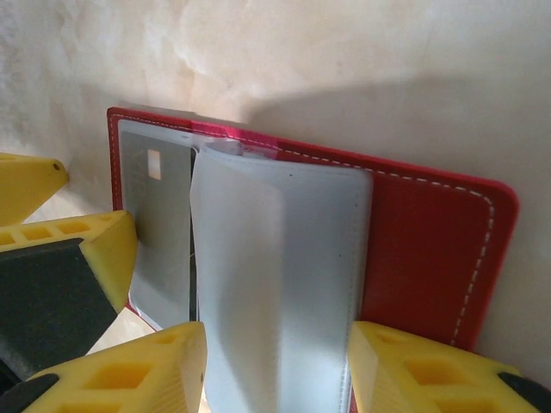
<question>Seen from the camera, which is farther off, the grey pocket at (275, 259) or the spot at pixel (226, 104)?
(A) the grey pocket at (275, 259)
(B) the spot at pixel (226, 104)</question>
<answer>(B)</answer>
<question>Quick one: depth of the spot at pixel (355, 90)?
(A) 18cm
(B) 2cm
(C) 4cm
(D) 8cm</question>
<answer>(D)</answer>
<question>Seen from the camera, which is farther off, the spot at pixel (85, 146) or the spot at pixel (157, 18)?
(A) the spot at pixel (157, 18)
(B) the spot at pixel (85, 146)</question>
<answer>(B)</answer>
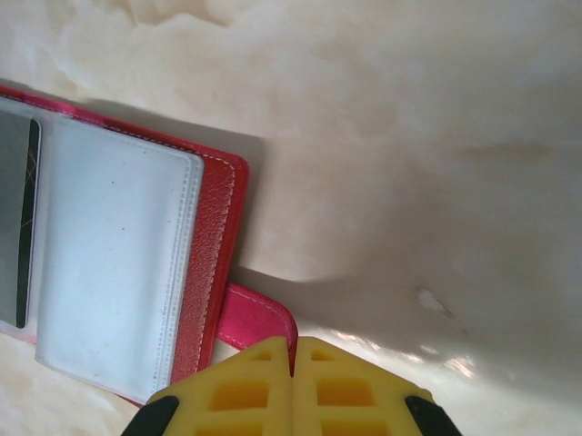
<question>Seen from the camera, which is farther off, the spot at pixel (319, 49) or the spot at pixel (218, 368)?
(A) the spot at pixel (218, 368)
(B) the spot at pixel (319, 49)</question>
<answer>(B)</answer>
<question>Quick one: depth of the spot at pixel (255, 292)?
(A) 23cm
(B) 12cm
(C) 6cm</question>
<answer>(B)</answer>
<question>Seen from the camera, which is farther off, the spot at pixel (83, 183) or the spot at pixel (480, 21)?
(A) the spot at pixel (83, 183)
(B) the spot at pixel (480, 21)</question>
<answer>(A)</answer>
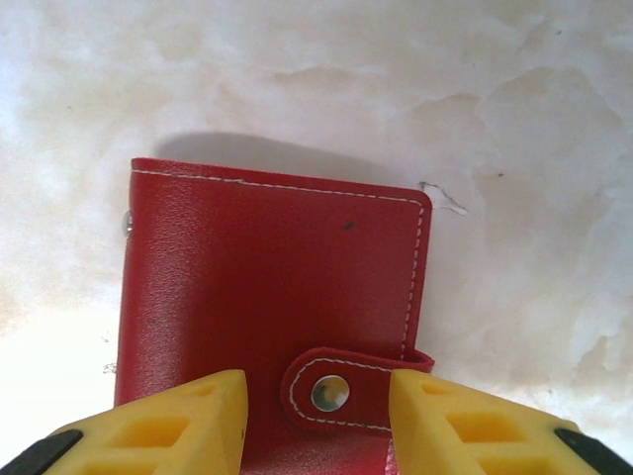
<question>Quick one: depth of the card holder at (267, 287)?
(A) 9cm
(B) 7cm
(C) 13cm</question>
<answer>(A)</answer>
